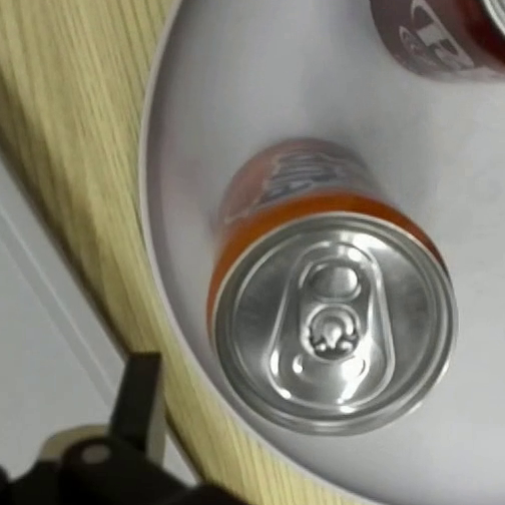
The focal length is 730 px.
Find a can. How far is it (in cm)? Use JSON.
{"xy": [330, 292], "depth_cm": 15.8}
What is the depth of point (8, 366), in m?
0.28
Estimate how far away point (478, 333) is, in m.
0.27
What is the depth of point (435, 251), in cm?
15.8
